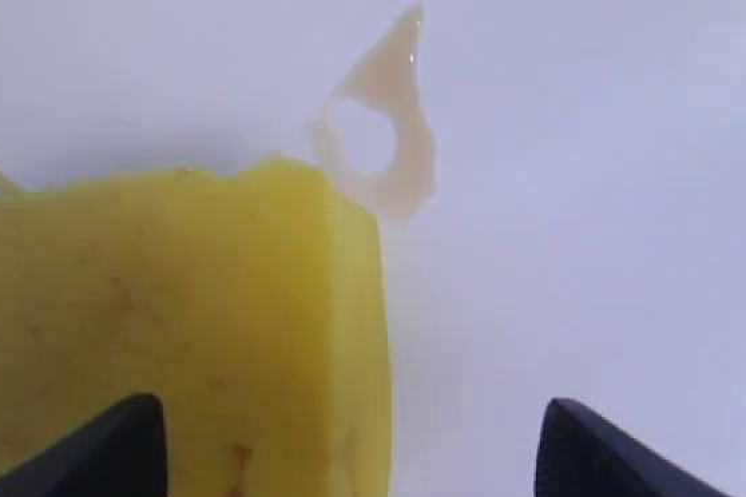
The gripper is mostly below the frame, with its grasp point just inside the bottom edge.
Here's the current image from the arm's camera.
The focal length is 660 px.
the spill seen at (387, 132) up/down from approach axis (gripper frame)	0.05 metres up
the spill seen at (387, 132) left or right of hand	right
